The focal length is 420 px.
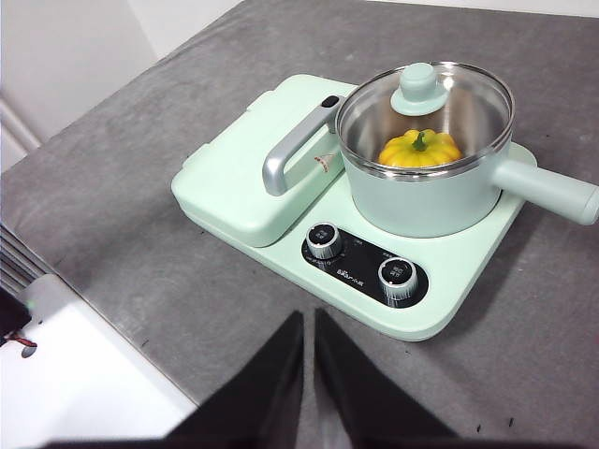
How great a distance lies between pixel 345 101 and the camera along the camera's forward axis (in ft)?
1.380

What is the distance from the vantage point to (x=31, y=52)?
1.288m

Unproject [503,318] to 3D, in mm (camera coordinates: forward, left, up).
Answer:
(397, -183, -89)

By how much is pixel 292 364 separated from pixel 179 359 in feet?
1.316

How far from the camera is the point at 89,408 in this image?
0.439 meters

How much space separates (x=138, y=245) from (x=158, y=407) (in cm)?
23.5

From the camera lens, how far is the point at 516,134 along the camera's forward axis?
543 millimetres

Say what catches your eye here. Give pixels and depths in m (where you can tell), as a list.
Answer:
- glass lid [426,112]
- yellow-orange pumpkin [420,150]: 0.412 m

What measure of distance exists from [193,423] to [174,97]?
838 mm

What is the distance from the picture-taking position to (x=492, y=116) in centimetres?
37.8

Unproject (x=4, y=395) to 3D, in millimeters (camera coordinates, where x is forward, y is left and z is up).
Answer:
(474, 342, -195)

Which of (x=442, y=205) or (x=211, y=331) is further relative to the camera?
(x=211, y=331)

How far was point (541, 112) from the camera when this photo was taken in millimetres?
556

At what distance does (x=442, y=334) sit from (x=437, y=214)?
115 mm

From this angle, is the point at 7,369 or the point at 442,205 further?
the point at 7,369

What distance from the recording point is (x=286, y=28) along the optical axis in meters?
0.902

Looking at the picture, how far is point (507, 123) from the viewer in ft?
1.159

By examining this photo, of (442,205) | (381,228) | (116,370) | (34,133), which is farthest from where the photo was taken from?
(34,133)
